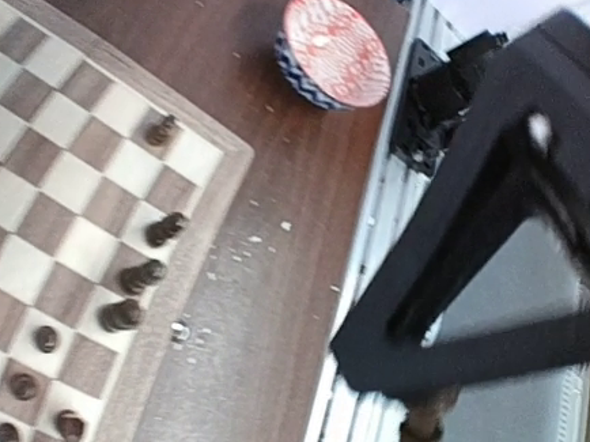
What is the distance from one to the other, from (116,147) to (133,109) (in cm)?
3.1

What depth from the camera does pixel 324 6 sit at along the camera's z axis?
15.77 inches

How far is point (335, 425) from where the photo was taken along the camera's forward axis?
0.35 m

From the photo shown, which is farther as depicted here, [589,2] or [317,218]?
[589,2]

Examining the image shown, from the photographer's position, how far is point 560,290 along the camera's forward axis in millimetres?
640

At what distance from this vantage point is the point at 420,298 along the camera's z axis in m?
0.10

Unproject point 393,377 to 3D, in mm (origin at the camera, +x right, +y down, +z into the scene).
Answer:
(20, 32, 88)

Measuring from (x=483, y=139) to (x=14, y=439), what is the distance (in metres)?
0.26

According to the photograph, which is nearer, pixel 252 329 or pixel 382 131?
pixel 252 329

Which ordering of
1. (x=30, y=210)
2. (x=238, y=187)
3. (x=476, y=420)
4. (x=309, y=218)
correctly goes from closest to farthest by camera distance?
(x=30, y=210) < (x=238, y=187) < (x=309, y=218) < (x=476, y=420)

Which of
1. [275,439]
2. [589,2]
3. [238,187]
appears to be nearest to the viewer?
[275,439]

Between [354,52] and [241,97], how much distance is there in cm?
13.1

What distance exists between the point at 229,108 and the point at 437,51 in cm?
36.7

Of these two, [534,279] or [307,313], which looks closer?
[307,313]

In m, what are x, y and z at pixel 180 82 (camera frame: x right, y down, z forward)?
(-0.092, -0.111, 0.349)

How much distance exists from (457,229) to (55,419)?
9.36 inches

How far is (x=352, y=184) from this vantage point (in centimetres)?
43.0

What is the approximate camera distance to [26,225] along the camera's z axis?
236 millimetres

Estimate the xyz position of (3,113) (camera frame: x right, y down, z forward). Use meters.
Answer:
(-0.180, -0.068, 0.240)

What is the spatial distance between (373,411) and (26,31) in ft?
1.32

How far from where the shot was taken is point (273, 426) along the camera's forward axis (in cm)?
31.9

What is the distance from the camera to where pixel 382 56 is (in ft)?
1.37

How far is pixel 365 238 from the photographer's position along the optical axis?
42.1 cm
